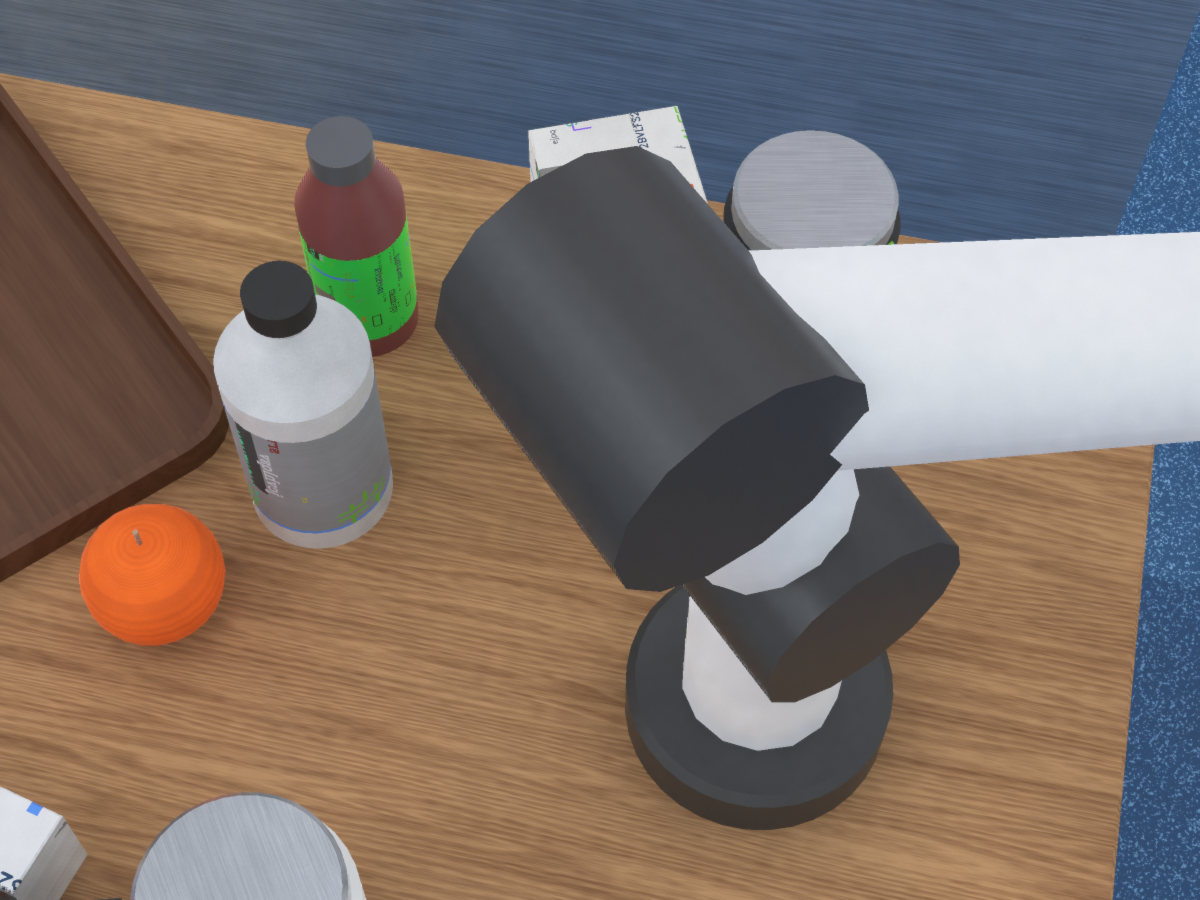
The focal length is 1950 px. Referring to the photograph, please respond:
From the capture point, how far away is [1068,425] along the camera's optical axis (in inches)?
23.43

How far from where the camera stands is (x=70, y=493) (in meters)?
0.933

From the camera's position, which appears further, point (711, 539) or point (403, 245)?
point (403, 245)

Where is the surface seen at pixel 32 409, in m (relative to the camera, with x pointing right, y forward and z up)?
(-0.278, 0.957, 0.020)

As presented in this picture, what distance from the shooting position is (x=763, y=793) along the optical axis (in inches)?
32.39

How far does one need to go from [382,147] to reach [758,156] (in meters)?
0.239

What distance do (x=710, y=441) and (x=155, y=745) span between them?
1.445 ft

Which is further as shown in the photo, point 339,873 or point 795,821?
point 795,821

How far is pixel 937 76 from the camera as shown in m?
1.249

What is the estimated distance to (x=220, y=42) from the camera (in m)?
1.379

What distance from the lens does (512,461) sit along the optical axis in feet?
3.106

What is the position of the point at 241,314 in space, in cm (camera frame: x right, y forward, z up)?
(-15.3, 83.3, 5.8)

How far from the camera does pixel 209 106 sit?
4.737 feet

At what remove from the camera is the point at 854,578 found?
26.62 inches

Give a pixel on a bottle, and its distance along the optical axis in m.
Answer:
[357,232], 0.895 m

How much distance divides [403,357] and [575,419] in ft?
1.484

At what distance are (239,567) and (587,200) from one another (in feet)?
1.376

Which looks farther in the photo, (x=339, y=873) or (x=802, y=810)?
(x=802, y=810)
